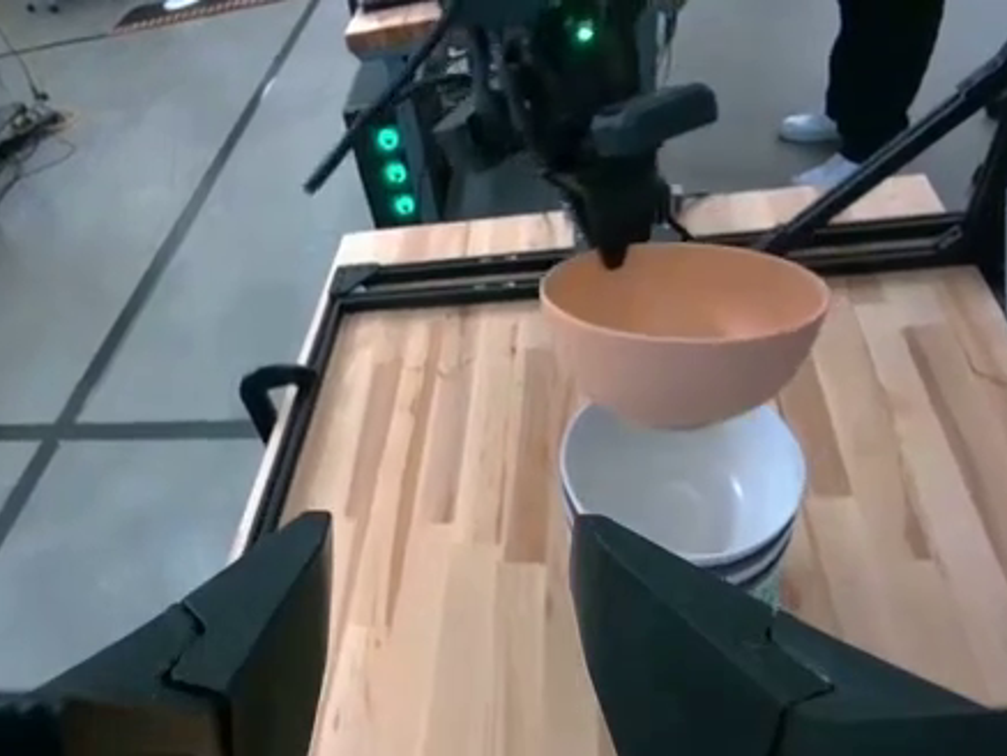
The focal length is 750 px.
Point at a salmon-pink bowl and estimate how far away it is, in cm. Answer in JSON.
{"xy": [639, 349], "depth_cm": 36.4}
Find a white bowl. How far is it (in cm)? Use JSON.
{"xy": [701, 487], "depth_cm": 54.4}
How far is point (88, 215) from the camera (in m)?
3.47
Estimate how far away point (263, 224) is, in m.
3.04
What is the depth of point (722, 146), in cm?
268.6
